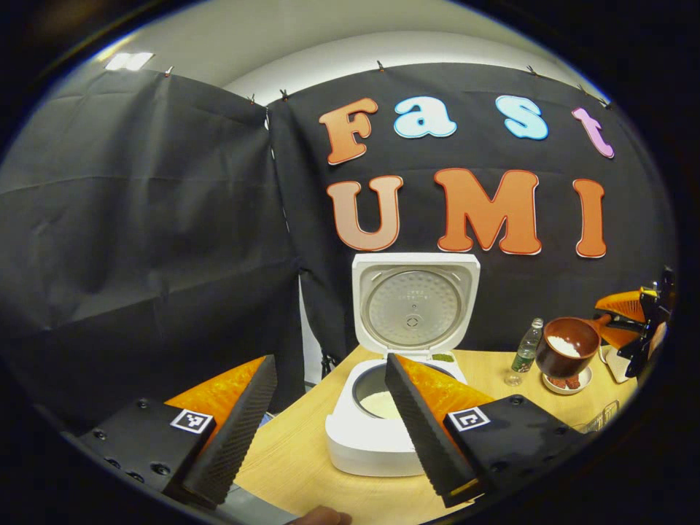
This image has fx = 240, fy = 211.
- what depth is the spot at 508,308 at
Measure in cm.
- 63.6 centimetres
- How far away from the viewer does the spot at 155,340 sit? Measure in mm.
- 452 millimetres
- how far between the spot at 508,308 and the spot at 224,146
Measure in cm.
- 126.0 centimetres
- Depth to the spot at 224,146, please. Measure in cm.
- 73.7 centimetres
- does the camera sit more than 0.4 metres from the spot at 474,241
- yes
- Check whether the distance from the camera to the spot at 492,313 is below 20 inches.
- no
